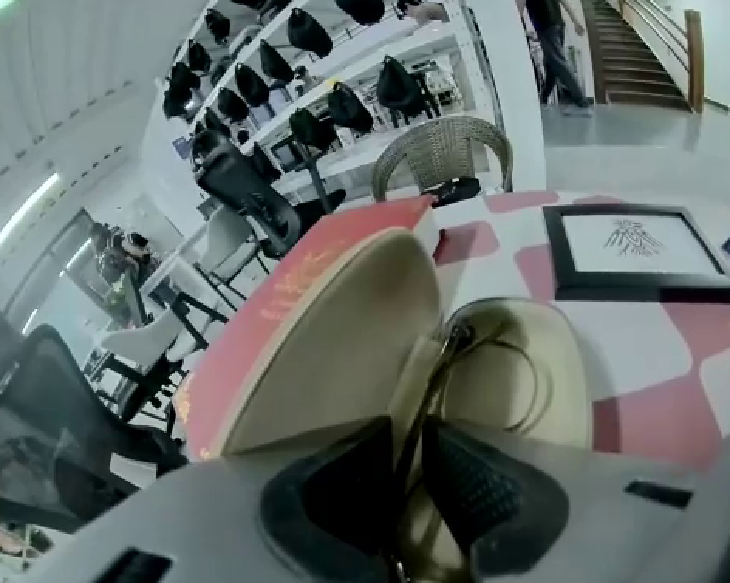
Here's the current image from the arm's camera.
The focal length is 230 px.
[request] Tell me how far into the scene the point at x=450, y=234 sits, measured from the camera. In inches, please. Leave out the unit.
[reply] 9.5
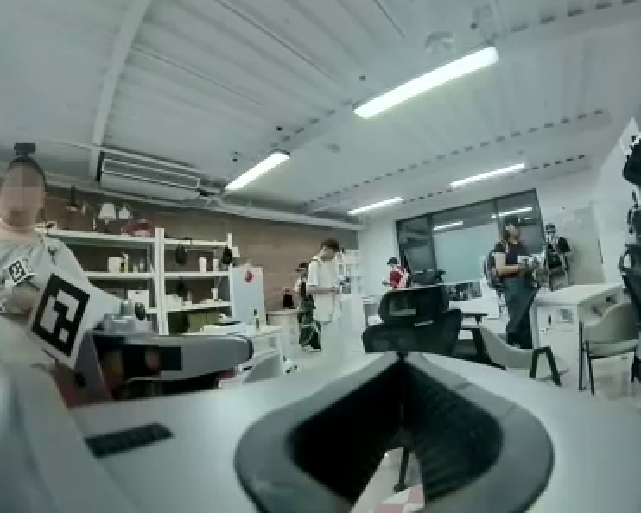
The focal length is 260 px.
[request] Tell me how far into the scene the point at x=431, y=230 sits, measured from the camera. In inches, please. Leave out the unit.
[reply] 172.9
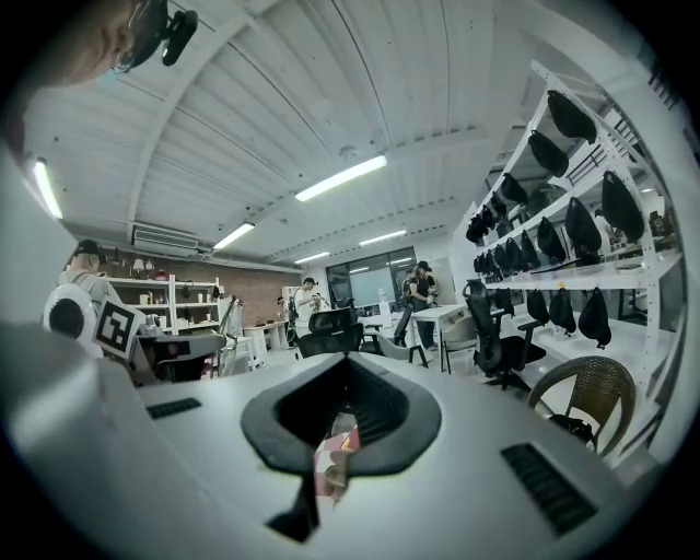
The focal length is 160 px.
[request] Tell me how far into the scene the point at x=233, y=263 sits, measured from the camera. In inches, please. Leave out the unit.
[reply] 149.4
